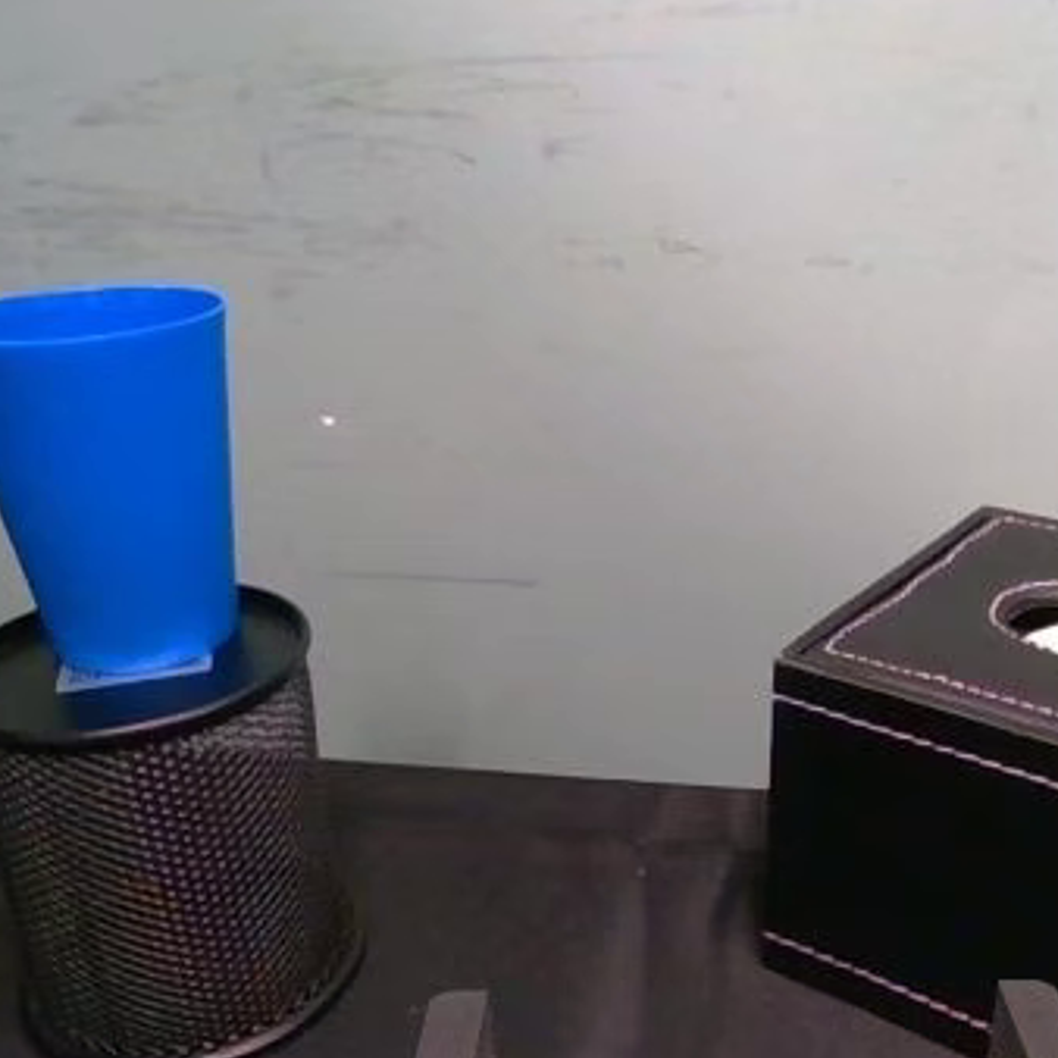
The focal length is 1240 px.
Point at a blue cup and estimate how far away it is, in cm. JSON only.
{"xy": [95, 392], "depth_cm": 25.4}
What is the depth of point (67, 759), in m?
0.261
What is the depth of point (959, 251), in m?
0.569
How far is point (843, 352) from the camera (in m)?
0.599
